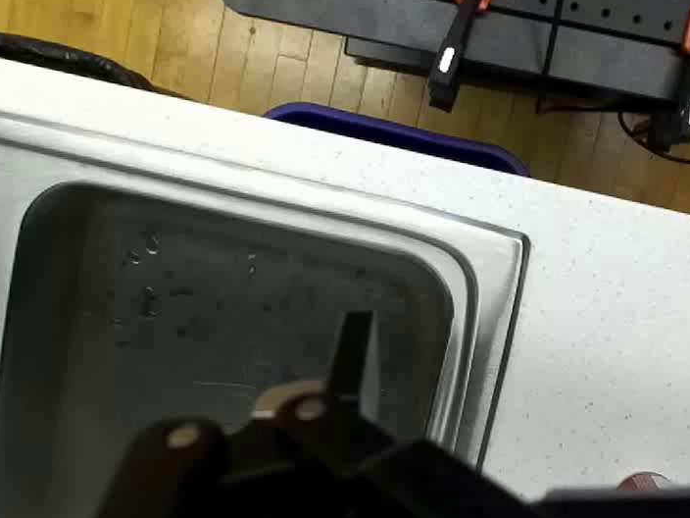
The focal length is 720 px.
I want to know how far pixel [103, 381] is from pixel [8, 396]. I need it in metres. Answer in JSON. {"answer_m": 0.109}
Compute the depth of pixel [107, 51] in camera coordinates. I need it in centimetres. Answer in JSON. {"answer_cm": 145.3}
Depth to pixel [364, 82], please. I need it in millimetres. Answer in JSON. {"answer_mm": 1381}
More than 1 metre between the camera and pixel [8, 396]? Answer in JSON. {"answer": false}
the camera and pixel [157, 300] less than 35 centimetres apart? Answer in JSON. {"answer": false}
